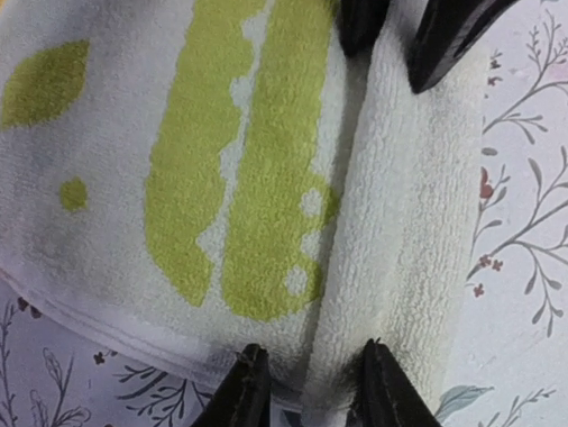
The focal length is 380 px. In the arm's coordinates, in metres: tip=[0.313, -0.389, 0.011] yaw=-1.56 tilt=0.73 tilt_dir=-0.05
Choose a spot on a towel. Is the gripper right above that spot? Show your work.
Towel: pixel (195, 183)
Where the gripper would land: (316, 360)
Gap right in the image ~ -0.033 m
Gap up in the image ~ 0.047 m
Image right, in the arm's axes = (cos(yaw), sin(yaw)) = (cos(-1.56), sin(-1.56)) = (0.011, -1.000)
Image up, in the arm's axes = (-sin(yaw), cos(yaw)) = (1.000, 0.011)
Move = gap right * image right + gap up * image up = -0.033 * (0.011, -1.000) + 0.047 * (1.000, 0.011) = (0.047, 0.034) m
Goal = tip + move = (0.313, -0.389) + (0.047, 0.034) = (0.360, -0.355) m
Length of the move = sqrt(0.047**2 + 0.034**2) = 0.058 m
Lined up (within 0.02 m)? 0.058 >= 0.02, so no
